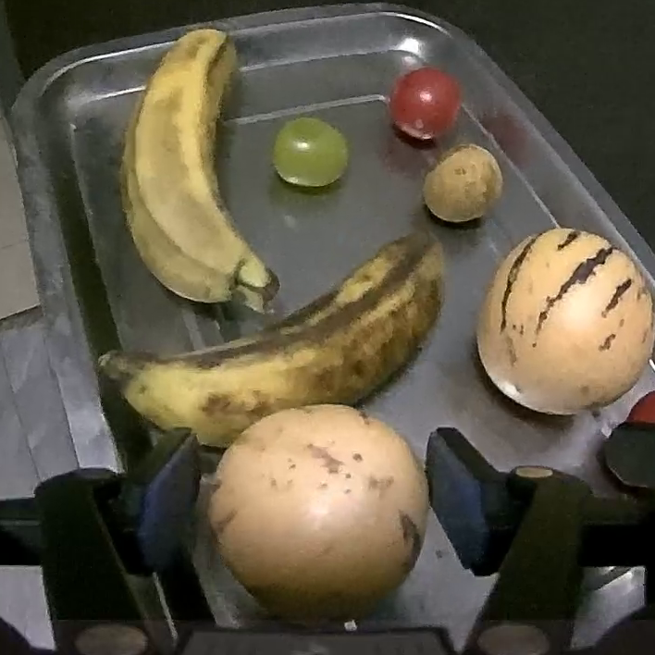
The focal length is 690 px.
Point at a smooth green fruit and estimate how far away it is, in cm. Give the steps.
Location: (307, 146)
Edges: (273, 152), (348, 152)
Size in the image = 348 - 273 = 75 px
Physical size: about 2.8 cm
Distance from the camera = focal length * physical size / size in the image = 690 * 2.8 / 75 = 25.8 cm
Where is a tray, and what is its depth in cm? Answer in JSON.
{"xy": [328, 63], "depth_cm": 30.7}
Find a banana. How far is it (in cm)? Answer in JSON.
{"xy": [333, 352], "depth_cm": 17.9}
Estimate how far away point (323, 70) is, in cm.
30.3
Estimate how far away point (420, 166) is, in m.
0.272
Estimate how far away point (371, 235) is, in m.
0.248
